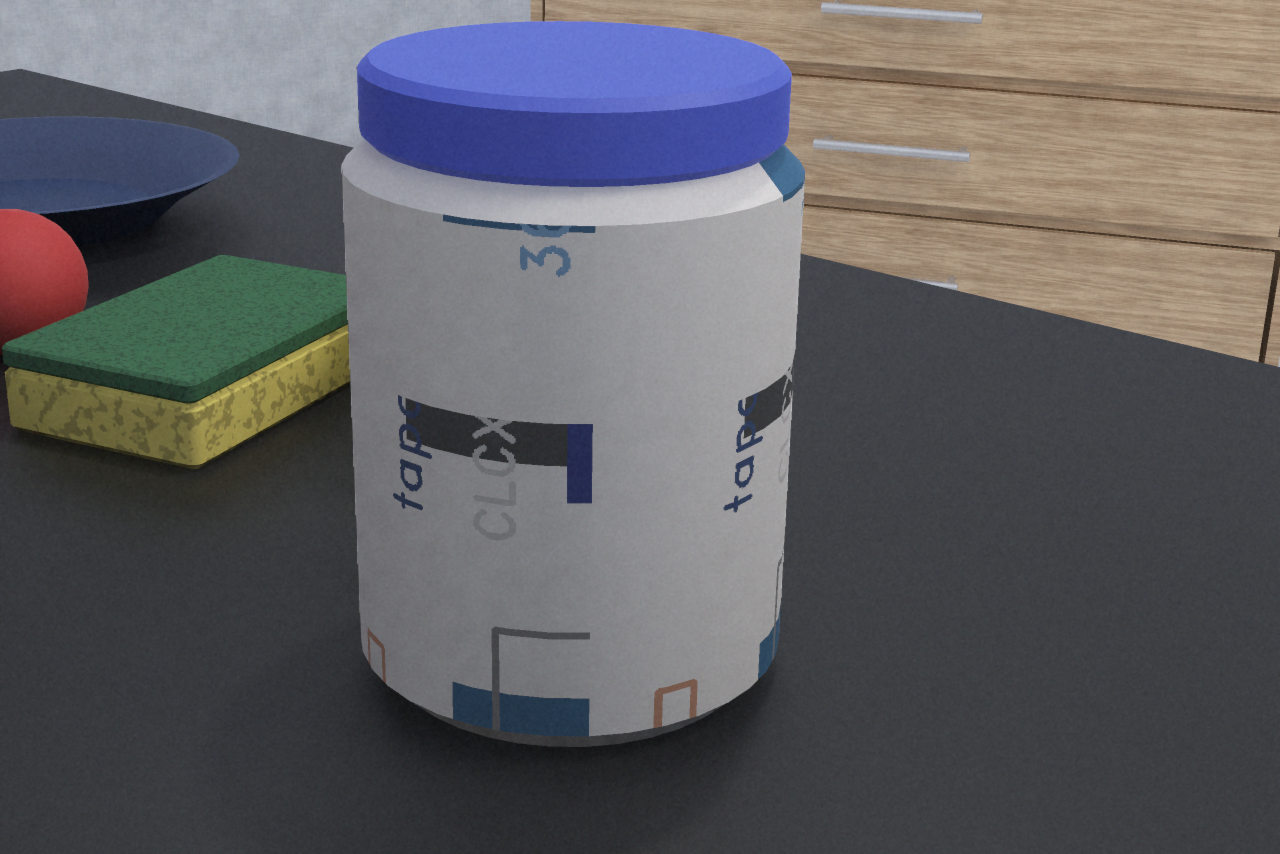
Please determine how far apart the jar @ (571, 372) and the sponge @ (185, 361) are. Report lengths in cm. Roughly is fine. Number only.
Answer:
19
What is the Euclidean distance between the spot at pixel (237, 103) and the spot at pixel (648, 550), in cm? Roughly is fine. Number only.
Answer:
364
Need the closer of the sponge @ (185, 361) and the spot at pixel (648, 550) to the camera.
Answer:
spot at pixel (648, 550)
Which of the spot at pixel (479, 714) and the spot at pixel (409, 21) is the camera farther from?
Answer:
spot at pixel (409, 21)
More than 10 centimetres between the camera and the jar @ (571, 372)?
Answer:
Yes.
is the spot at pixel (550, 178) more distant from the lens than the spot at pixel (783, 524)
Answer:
No.
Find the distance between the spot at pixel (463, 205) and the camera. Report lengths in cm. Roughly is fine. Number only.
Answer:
30
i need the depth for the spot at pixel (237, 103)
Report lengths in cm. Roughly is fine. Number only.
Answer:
380
